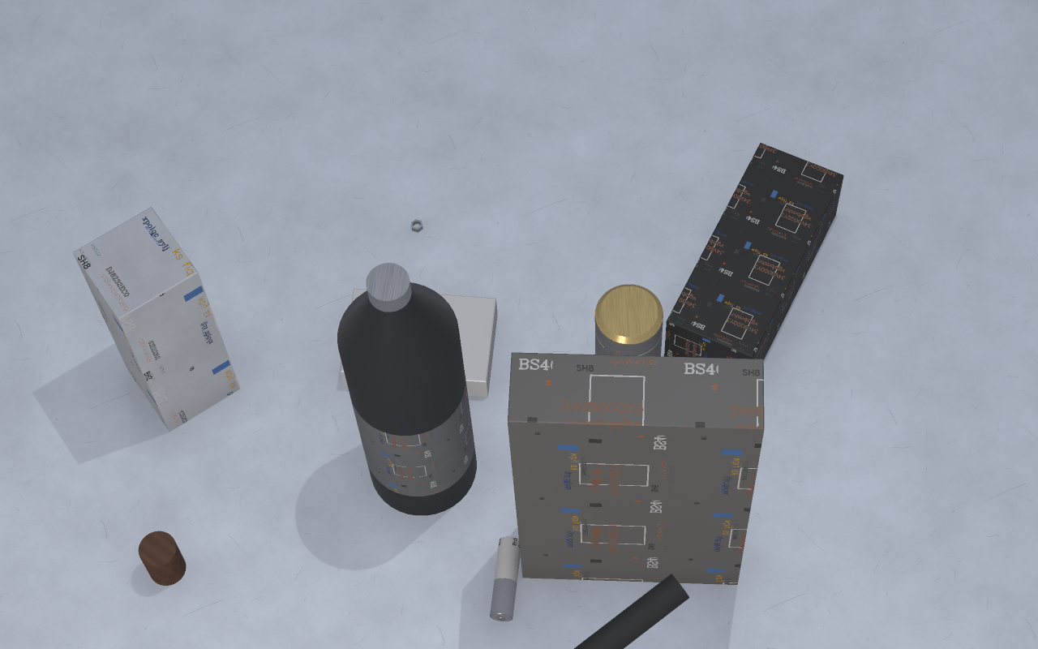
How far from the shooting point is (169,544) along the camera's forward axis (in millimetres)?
1570

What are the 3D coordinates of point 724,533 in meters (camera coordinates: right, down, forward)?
(0.153, 0.156, 1.487)

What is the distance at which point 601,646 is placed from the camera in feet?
4.674

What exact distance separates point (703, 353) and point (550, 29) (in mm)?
380

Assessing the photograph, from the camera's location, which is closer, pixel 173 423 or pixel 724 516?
pixel 724 516

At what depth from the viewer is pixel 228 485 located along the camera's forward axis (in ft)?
5.375

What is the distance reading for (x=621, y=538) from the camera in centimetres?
150.6

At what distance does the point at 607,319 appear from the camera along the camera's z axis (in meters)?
1.546

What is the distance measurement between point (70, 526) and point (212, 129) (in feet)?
1.293

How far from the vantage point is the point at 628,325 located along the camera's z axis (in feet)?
5.062

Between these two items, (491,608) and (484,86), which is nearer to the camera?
(491,608)

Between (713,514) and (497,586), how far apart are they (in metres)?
0.207

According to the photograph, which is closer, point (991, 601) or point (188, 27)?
point (991, 601)

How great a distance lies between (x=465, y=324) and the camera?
1.667m

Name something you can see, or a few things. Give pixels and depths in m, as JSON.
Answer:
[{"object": "box", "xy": [755, 259], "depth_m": 1.643}]

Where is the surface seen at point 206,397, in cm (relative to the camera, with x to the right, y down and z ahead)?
(-25.9, 6.0, 165.5)

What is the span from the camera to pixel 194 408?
65.23 inches

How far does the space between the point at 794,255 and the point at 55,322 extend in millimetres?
632
